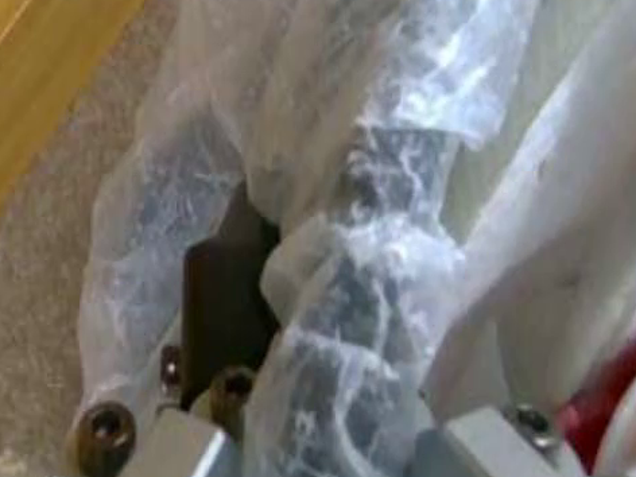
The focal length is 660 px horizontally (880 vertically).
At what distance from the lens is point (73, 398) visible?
37.4 centimetres

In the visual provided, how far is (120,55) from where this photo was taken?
0.42 meters

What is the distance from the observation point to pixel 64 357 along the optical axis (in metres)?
0.38

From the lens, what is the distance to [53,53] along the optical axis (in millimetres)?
375

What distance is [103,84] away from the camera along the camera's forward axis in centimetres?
41.8

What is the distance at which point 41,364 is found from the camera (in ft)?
1.23
